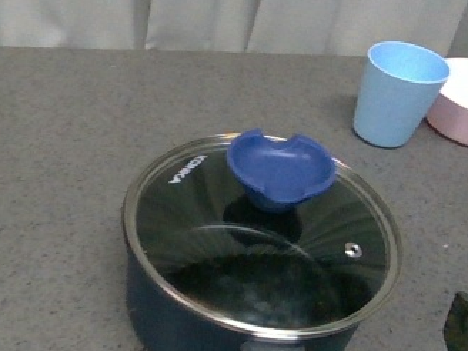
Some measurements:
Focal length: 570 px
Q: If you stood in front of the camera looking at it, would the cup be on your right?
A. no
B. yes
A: A
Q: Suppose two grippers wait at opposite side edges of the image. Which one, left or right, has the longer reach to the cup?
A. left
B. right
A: A
